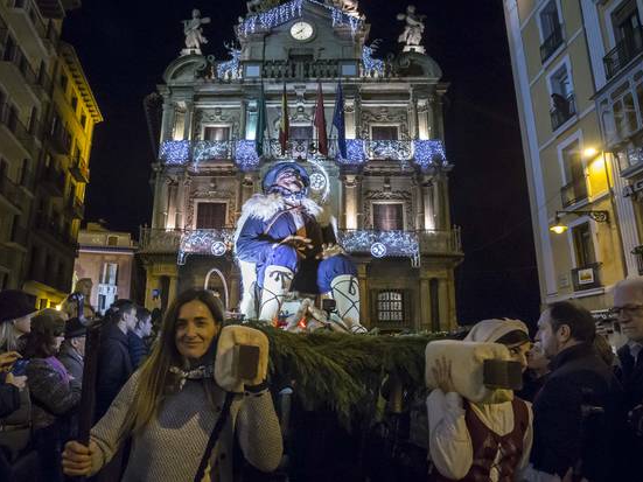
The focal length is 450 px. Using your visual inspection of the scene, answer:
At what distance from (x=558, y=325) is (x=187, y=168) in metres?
19.7

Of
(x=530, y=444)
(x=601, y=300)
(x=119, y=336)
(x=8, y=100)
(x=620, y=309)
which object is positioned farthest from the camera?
(x=8, y=100)

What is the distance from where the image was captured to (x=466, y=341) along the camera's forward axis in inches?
100

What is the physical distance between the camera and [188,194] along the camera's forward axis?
67.9 ft

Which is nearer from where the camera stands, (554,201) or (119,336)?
(119,336)

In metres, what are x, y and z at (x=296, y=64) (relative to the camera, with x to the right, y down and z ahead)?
(-1.25, -8.79, 22.45)

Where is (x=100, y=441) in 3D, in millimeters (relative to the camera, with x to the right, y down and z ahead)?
(-1000, 909, 1988)

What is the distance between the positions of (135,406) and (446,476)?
5.15 ft

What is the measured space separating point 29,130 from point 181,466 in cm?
2518

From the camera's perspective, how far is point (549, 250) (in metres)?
16.0

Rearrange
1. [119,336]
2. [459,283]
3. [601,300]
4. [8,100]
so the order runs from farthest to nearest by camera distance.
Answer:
[459,283]
[8,100]
[601,300]
[119,336]

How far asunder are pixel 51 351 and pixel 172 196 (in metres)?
18.0

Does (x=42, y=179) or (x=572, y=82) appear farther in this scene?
(x=42, y=179)

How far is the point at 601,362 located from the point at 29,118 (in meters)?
26.1

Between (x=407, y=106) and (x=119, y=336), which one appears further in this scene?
(x=407, y=106)

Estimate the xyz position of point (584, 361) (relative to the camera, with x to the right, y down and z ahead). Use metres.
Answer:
(1.63, 0.75, 2.92)

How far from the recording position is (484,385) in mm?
2193

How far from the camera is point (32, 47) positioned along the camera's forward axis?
21711mm

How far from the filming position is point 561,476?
8.94 ft

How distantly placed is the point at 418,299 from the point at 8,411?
18537mm

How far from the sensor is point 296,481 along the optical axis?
10.7 feet

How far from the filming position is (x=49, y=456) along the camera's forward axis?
3.31 meters

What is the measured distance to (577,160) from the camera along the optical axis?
15.0 metres
